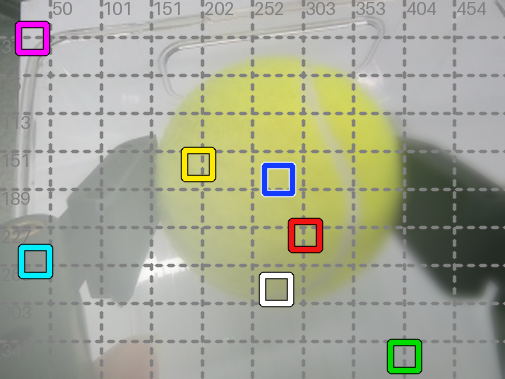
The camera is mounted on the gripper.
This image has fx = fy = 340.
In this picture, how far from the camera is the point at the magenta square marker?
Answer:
203 mm
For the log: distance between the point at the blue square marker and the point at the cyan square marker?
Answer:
51 mm
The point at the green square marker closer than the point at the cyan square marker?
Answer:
no
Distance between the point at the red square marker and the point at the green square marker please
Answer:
104 mm
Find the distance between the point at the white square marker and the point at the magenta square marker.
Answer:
215 mm
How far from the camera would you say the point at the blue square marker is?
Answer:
77 mm
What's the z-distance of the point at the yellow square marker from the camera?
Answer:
84 mm
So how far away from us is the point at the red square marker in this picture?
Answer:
79 mm
